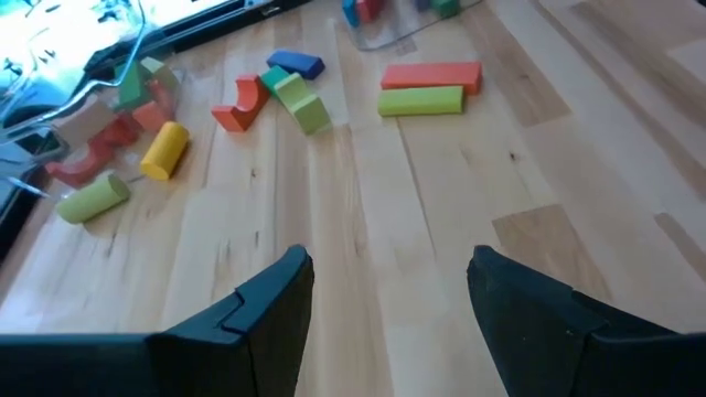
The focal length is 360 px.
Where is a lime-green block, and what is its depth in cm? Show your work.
Position in the image: (435, 99)
Edge pixels: (378, 103), (462, 99)
Size in the image = sqrt((462 - 378)^2 + (103 - 99)^2) = 84 px
Real size: about 7.5 cm
Distance from the camera = focal length * real size / size in the image = 360 * 7.5 / 84 = 32.1 cm
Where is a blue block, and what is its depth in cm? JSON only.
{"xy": [298, 62], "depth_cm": 40.6}
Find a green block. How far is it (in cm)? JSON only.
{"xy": [276, 75], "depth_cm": 40.4}
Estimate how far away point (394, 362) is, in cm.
21.2
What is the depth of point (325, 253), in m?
0.27
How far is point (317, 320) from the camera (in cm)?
24.2
